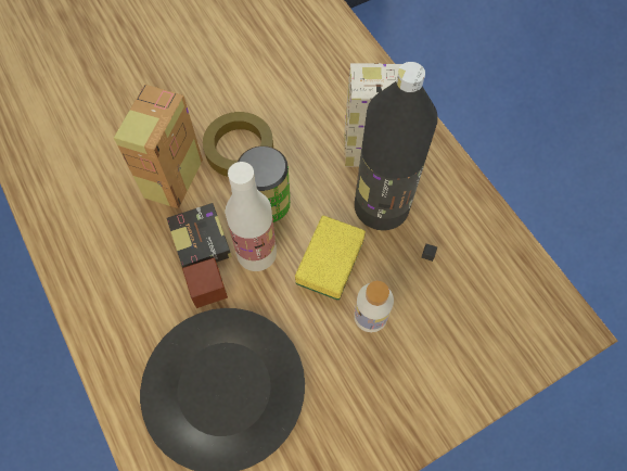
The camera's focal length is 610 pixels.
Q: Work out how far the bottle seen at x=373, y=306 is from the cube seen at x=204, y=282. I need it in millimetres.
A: 238
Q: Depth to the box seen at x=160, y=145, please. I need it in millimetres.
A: 813
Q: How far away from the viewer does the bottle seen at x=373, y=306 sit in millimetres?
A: 790
